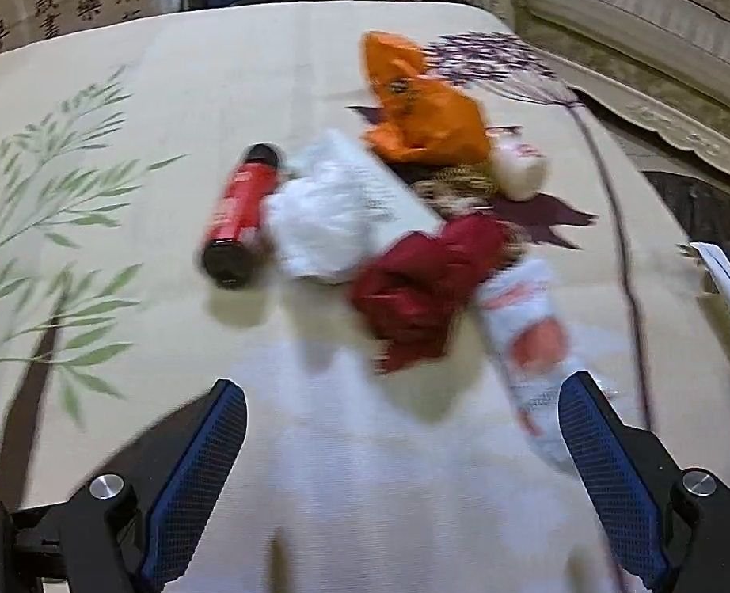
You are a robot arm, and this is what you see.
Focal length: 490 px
closest to cam between the point at x=667, y=400 and the point at x=151, y=58?
a) the point at x=151, y=58
b) the point at x=667, y=400

b)

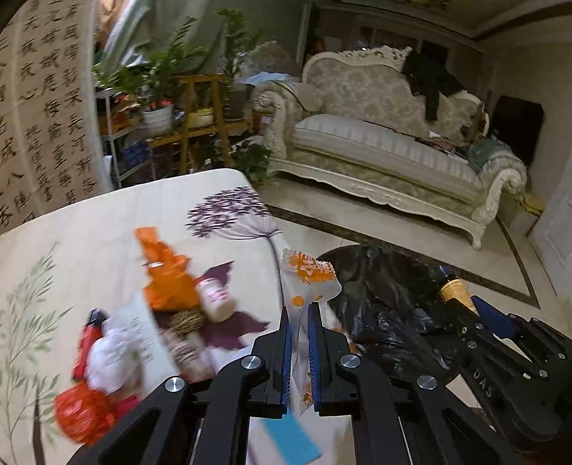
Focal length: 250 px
closest to cam between the point at x=268, y=51 and the point at x=419, y=138?
a) the point at x=268, y=51
b) the point at x=419, y=138

b)

